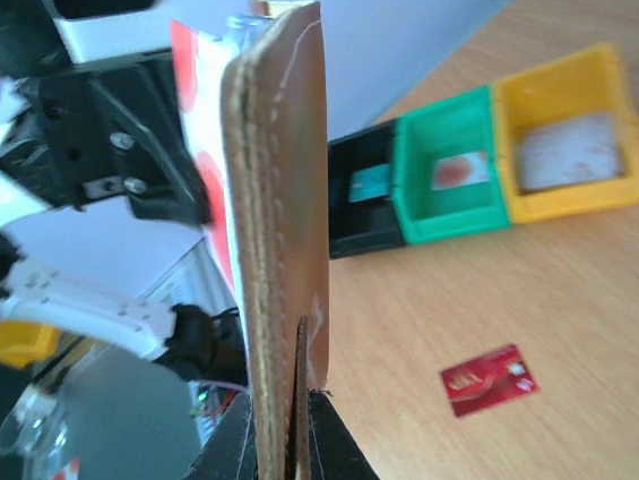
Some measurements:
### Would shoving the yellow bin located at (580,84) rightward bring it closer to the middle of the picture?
no

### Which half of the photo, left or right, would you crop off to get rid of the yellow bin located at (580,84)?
right

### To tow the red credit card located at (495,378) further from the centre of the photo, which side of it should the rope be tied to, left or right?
right

